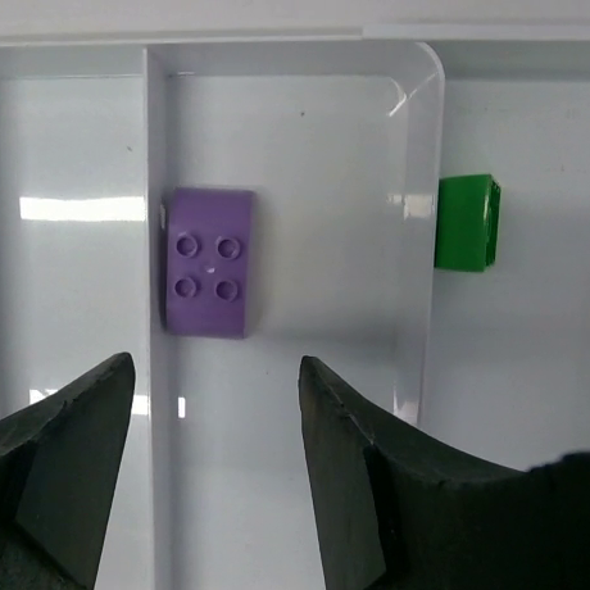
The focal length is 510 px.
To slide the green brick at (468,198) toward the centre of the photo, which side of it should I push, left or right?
right
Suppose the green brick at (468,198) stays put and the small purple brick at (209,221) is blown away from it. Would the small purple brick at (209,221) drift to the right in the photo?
no
